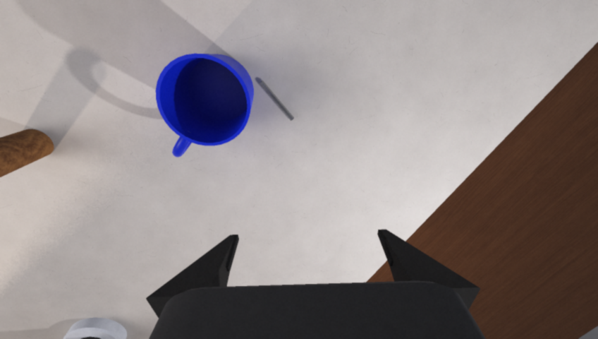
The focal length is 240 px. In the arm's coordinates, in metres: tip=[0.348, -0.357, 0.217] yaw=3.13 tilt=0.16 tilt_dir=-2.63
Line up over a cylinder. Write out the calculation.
Cylinder: pixel (23, 150)
Going straight down, the gripper lands at: (283, 136)
Offset right in the image: about -0.272 m
Offset up in the image: about 0.022 m (measured in the arm's xy plane; from this camera angle, the point appears below the landing spot)
Image right, in the arm's axes = (cos(yaw), sin(yaw)) = (cos(3.13), sin(3.13)) = (-1.000, 0.012)
Image up, in the arm's axes = (-sin(yaw), cos(yaw)) = (-0.012, -1.000)
Move = offset right * image right + offset up * image up = -0.272 * (-1.000, 0.012) + 0.022 * (-0.012, -1.000) = (0.272, -0.025) m
Target = tip + move = (0.348, -0.357) + (0.272, -0.025) = (0.620, -0.382) m
Length of the move = sqrt(0.272^2 + (-0.025)^2) = 0.273 m
Lined up to begin with (within 0.02 m)? 0.273 >= 0.02, so no
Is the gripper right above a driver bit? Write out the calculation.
Driver bit: pixel (276, 100)
Going straight down, the gripper lands at: (283, 136)
Offset right in the image: about -0.005 m
Offset up in the image: about 0.049 m
Image right, in the arm's axes = (cos(yaw), sin(yaw)) = (cos(3.13), sin(3.13)) = (-1.000, 0.012)
Image up, in the arm's axes = (-sin(yaw), cos(yaw)) = (-0.012, -1.000)
Move = offset right * image right + offset up * image up = -0.005 * (-1.000, 0.012) + 0.049 * (-0.012, -1.000) = (0.004, -0.049) m
Target = tip + move = (0.348, -0.357) + (0.004, -0.049) = (0.352, -0.406) m
Length of the move = sqrt(0.004^2 + (-0.049)^2) = 0.049 m
Lined up (within 0.02 m)? 0.049 >= 0.02, so no
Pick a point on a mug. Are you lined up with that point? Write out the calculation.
Mug: pixel (204, 99)
Going straight down, the gripper lands at: (283, 136)
Offset right in the image: about -0.089 m
Offset up in the image: about 0.055 m
Image right, in the arm's axes = (cos(yaw), sin(yaw)) = (cos(3.13), sin(3.13)) = (-1.000, 0.012)
Image up, in the arm's axes = (-sin(yaw), cos(yaw)) = (-0.012, -1.000)
Move = offset right * image right + offset up * image up = -0.089 * (-1.000, 0.012) + 0.055 * (-0.012, -1.000) = (0.088, -0.056) m
Target = tip + move = (0.348, -0.357) + (0.088, -0.056) = (0.436, -0.413) m
Length of the move = sqrt(0.088^2 + (-0.056)^2) = 0.104 m
Lined up (within 0.02 m)? 0.104 >= 0.02, so no
